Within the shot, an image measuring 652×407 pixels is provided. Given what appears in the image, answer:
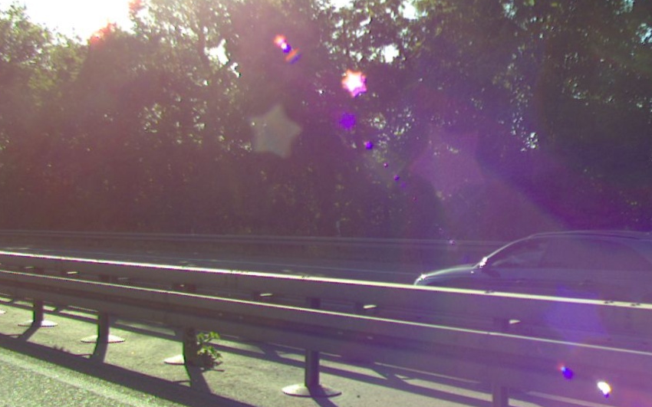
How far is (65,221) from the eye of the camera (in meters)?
51.1

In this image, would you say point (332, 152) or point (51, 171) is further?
point (51, 171)

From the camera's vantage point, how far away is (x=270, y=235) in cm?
3105

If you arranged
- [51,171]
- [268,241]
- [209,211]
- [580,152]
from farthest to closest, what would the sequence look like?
[51,171] > [209,211] > [268,241] > [580,152]

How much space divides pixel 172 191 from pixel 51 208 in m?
12.7

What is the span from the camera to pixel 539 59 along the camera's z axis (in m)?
24.5

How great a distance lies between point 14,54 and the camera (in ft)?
217

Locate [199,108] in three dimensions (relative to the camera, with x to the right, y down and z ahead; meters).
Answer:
(-6.92, -5.12, 43.62)

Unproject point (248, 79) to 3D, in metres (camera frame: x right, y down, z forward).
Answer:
(-3.14, -5.03, 32.46)

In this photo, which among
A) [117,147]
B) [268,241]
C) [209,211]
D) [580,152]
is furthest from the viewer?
[117,147]

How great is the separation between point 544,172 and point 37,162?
32.0 m

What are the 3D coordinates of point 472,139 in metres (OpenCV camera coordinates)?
(4.92, -2.09, 25.34)

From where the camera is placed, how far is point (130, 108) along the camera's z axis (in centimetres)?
4009

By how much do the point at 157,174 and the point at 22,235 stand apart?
56.4ft

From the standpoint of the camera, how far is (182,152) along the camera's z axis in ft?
136

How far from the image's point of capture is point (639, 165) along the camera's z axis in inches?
838

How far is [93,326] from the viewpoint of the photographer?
1181cm

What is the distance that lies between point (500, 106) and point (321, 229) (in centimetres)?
1289

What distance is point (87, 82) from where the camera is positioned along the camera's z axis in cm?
4310

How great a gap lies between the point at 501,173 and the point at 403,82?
18.9 feet

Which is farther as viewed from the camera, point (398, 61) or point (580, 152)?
point (398, 61)

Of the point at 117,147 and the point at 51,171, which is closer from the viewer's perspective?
the point at 117,147

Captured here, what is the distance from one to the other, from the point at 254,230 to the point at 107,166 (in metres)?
10.2
